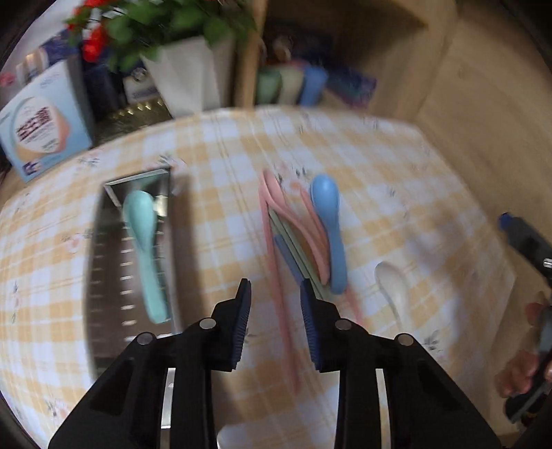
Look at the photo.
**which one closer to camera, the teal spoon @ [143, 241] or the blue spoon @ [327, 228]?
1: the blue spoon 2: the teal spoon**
2

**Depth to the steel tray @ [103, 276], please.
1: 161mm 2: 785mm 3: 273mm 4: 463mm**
1

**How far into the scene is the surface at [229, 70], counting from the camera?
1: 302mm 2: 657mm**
1

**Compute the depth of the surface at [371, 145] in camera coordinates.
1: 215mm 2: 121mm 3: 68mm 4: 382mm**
4

